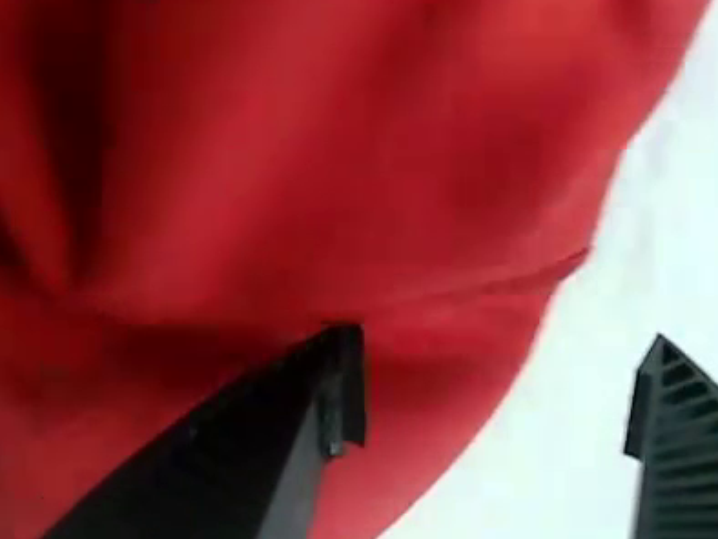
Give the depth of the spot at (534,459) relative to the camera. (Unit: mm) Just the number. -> 148
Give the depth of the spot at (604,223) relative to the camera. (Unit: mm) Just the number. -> 137
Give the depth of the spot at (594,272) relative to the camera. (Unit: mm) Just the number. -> 139
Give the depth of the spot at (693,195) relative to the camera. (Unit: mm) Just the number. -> 136
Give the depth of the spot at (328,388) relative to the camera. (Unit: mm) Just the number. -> 121
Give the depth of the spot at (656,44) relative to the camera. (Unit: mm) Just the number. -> 122
